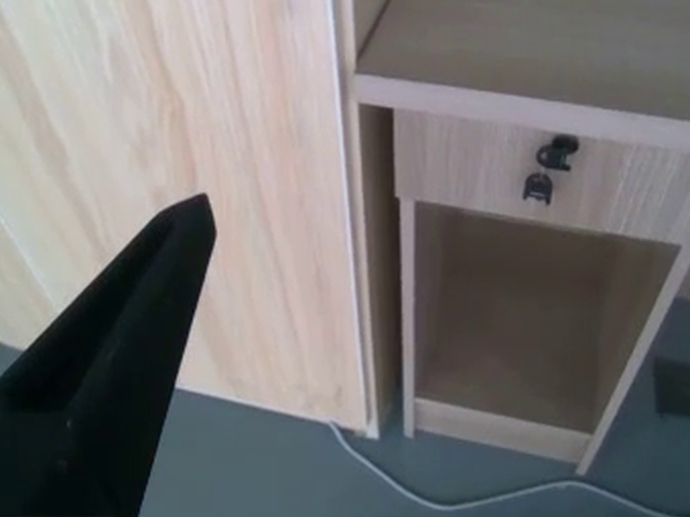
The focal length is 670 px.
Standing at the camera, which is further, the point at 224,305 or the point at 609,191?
the point at 224,305

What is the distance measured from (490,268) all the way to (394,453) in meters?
0.330

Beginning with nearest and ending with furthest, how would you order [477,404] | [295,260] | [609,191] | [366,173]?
[609,191], [366,173], [295,260], [477,404]

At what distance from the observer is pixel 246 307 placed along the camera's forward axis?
2.713 ft

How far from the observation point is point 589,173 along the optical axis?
0.558 meters

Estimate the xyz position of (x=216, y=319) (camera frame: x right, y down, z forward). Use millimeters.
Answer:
(-160, 76, 867)

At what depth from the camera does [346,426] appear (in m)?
1.067

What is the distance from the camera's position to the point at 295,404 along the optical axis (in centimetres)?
98.2

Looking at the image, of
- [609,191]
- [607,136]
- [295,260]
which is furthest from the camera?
[295,260]

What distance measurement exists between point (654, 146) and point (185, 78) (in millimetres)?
399

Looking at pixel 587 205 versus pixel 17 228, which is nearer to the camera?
pixel 587 205

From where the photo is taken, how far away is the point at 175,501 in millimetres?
1015

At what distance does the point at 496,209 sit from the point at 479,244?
0.510m

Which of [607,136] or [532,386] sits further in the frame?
[532,386]

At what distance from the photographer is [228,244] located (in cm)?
74.1

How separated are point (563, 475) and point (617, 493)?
8.4 centimetres

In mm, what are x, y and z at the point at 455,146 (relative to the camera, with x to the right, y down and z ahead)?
(97, -97, 577)

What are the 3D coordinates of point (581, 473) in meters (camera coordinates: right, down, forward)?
(0.354, 0.321, 0.983)

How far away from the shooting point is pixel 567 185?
57.4 centimetres

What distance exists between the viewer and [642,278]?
759 millimetres

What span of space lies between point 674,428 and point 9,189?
99.4 cm

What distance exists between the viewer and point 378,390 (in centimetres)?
94.0

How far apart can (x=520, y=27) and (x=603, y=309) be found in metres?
0.545
